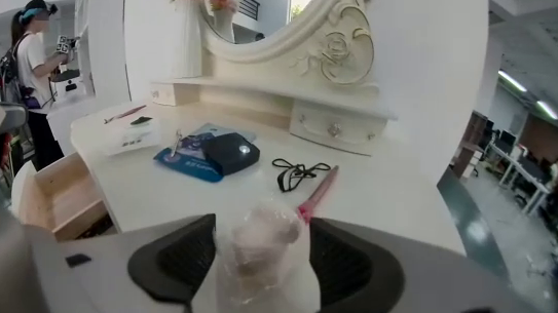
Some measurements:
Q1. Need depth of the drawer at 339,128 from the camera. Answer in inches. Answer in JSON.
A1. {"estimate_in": 10.0}

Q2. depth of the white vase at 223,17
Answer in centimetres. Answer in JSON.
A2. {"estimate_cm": 39.4}

